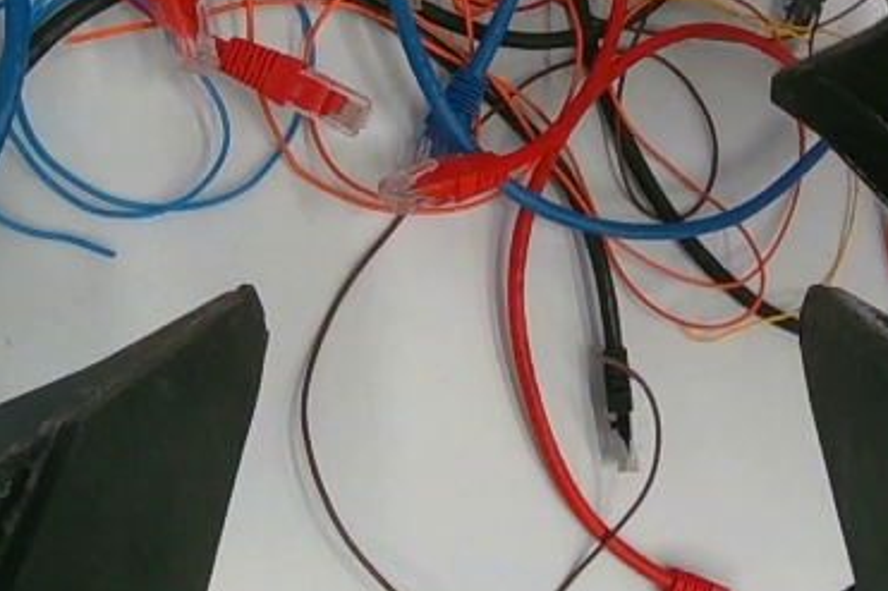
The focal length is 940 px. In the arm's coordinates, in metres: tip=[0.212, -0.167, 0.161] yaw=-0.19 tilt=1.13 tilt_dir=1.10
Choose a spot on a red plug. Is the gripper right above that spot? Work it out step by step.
Red plug: at (278, 77)
Spot straight below the gripper: (276, 334)
Gap right in the picture: about -0.010 m
Gap up in the picture: about 0.070 m
Picture right, in the arm's axes = (cos(yaw), sin(yaw)) = (cos(-0.19), sin(-0.19)) = (0.982, -0.189)
Picture up, in the arm's axes = (-sin(yaw), cos(yaw)) = (0.189, 0.982)
Move = gap right * picture right + gap up * picture up = -0.010 * (0.982, -0.189) + 0.070 * (0.189, 0.982) = (0.003, 0.071) m
Goal = tip + move = (0.212, -0.167) + (0.003, 0.071) = (0.215, -0.096) m
Length of the move = sqrt(0.003^2 + 0.071^2) = 0.071 m
Lined up (within 0.02 m)? 0.071 >= 0.02, so no
